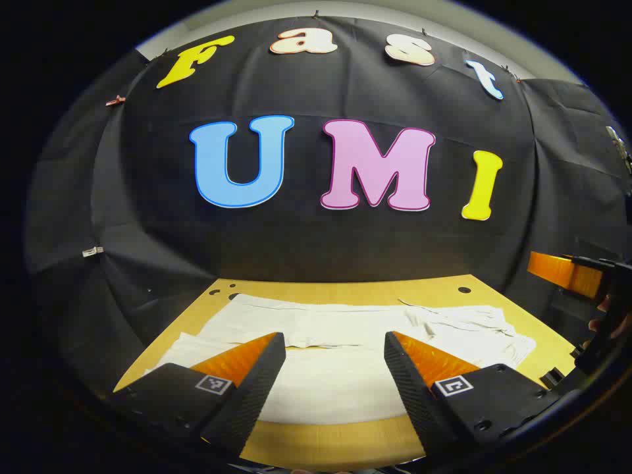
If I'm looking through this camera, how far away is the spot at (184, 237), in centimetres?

68.2 centimetres.

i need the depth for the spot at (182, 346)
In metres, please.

0.398 metres.

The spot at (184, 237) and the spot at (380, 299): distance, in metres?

0.745 metres.

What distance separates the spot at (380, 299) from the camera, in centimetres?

63.6 centimetres.

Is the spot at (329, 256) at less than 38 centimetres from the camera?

No.

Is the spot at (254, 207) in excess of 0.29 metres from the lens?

Yes.

